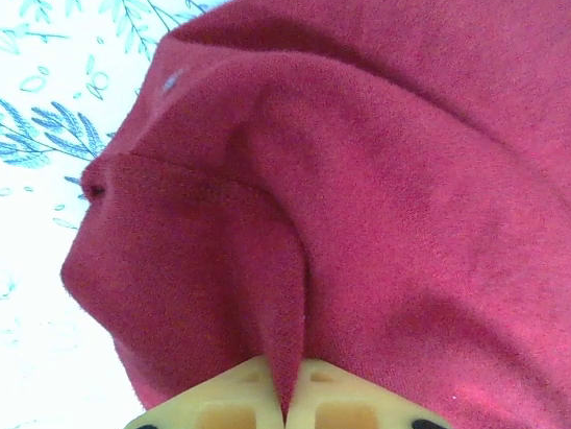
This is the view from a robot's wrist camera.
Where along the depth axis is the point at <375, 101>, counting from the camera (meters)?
approx. 0.121 m
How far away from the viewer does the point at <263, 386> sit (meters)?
approx. 0.075 m
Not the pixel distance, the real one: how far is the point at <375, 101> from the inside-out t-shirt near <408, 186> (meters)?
approx. 0.027 m
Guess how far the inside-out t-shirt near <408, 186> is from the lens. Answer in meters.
approx. 0.123 m
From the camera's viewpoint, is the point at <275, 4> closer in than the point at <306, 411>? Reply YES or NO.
NO
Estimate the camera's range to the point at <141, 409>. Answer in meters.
approx. 0.158 m
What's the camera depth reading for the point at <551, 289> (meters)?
approx. 0.129 m
